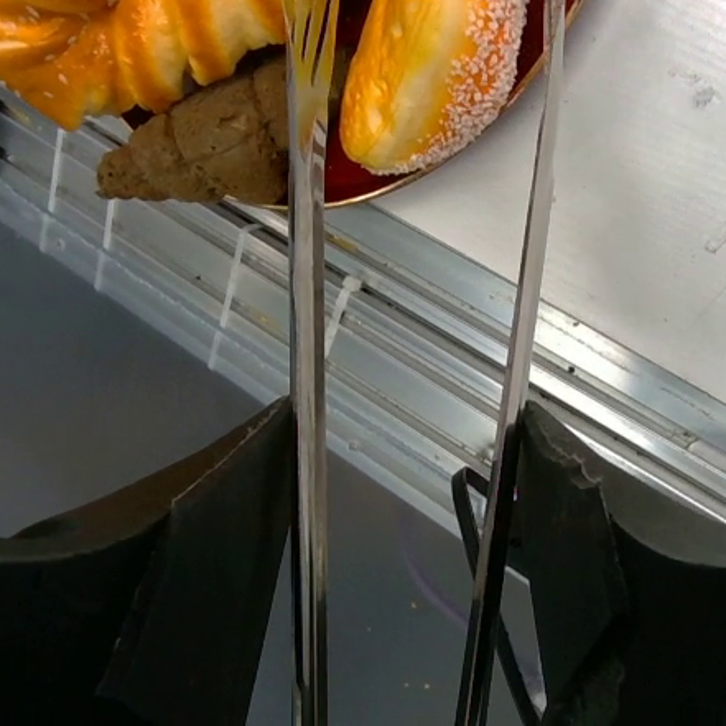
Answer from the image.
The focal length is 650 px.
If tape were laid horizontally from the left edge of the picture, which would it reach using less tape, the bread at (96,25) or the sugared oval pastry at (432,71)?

the bread

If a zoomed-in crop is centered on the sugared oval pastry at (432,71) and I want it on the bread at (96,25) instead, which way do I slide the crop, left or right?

left

